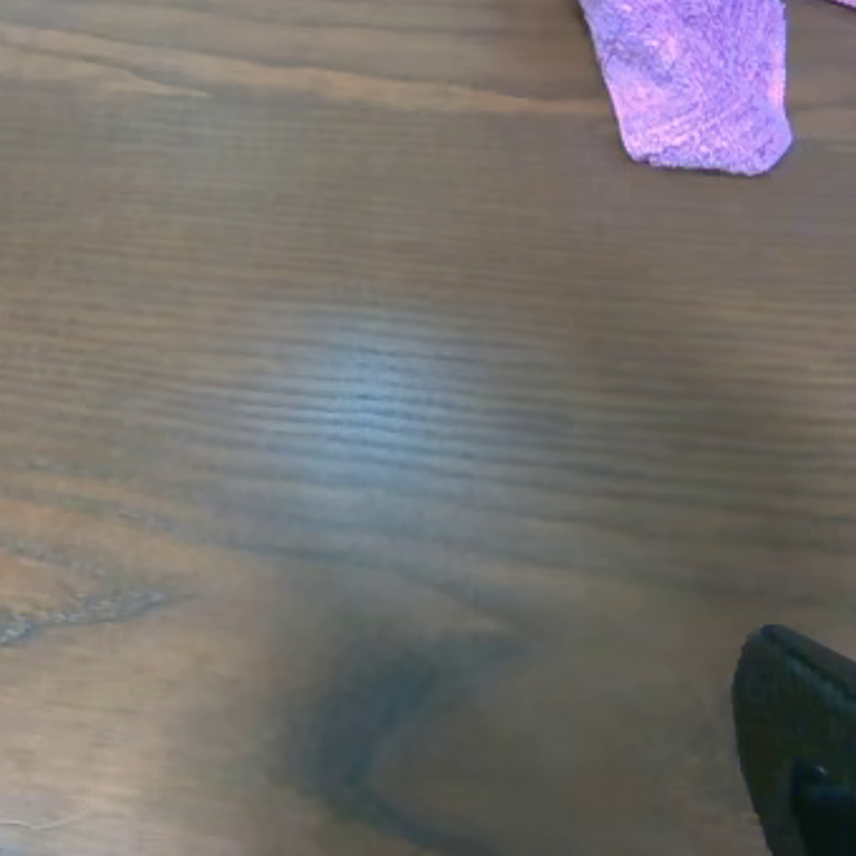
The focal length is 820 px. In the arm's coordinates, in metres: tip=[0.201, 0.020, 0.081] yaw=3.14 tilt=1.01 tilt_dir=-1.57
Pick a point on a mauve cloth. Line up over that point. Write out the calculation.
Mauve cloth: at (683, 3)
Where the gripper would land: (321, 805)
Error right in the picture ≈ 0.117 m
Error up in the picture ≈ 0.229 m
Picture right, in the arm's axes = (cos(yaw), sin(yaw)) = (cos(3.14), sin(3.14)) = (-1.000, 0.002)
Picture up, in the arm's axes = (-sin(yaw), cos(yaw)) = (-0.002, -1.000)
Move = error right × picture right + error up × picture up = 0.117 × (-1.000, 0.002) + 0.229 × (-0.002, -1.000) = (-0.117, -0.229) m
New position = tip + move = (0.201, 0.020) + (-0.117, -0.229) = (0.084, -0.209) m
Distance to move = √((-0.117)² + (-0.229)²) = 0.257 m
Already lined up (within 0.02 m)? 0.257 ≥ 0.02, so no
